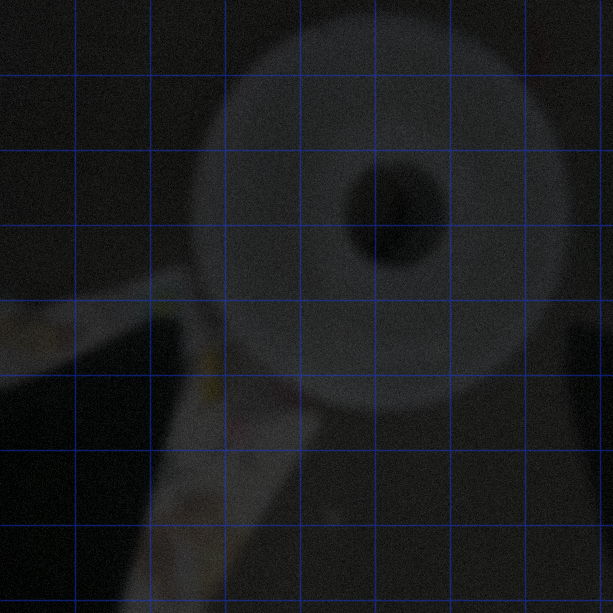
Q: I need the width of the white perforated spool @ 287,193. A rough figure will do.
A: About 196 millimetres.
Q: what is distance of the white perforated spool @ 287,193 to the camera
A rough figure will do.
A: It's 309 millimetres away.
